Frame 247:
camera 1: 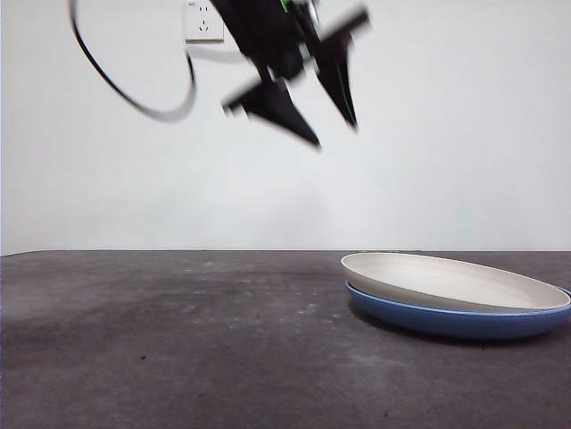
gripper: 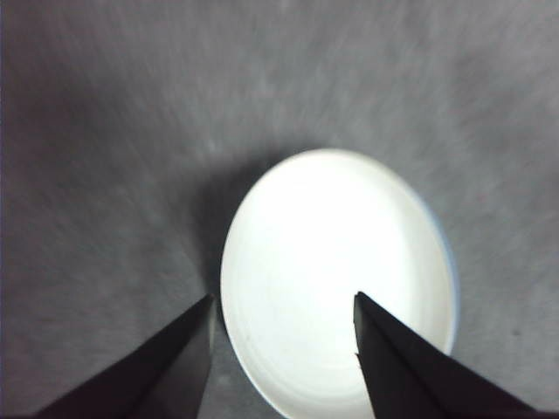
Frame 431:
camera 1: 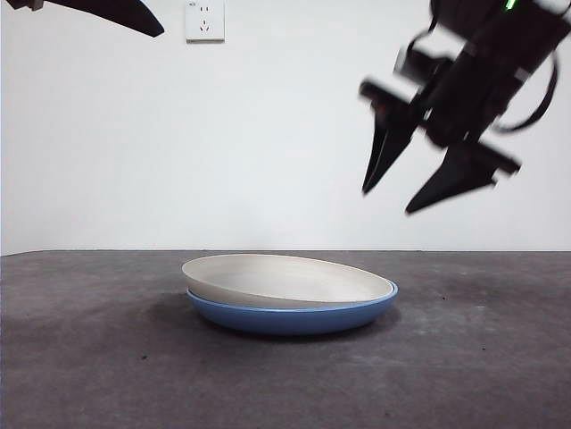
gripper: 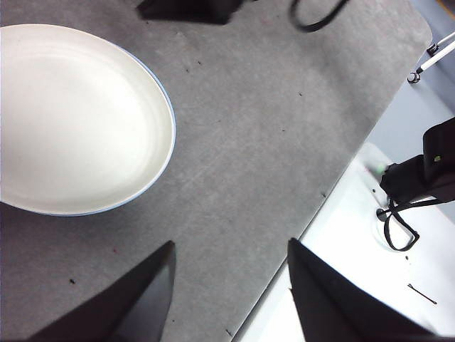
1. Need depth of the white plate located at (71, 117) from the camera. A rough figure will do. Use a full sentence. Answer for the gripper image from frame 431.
In camera coordinates, the white plate located at (71, 117) has a depth of 32 cm.
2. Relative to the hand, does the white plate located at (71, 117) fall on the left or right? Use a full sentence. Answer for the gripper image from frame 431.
Aligning the TCP with the white plate located at (71, 117) requires a shift to the left.
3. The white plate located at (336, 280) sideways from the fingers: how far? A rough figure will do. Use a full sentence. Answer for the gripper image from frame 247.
The left-right offset of the white plate located at (336, 280) with respect to the end effector is 4 cm to the right.
